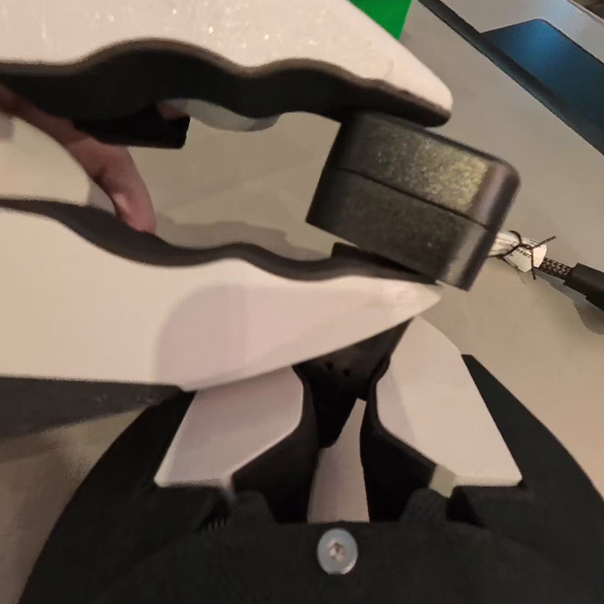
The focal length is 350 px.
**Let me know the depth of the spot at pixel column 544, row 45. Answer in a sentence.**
From the lens, the spot at pixel column 544, row 45 is about 33.1 centimeters away.

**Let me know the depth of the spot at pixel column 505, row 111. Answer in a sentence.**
From the lens, the spot at pixel column 505, row 111 is about 27.9 centimeters away.

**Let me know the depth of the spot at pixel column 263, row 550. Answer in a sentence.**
From the lens, the spot at pixel column 263, row 550 is about 5.0 centimeters away.

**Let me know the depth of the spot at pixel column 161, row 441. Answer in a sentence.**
From the lens, the spot at pixel column 161, row 441 is about 7.4 centimeters away.

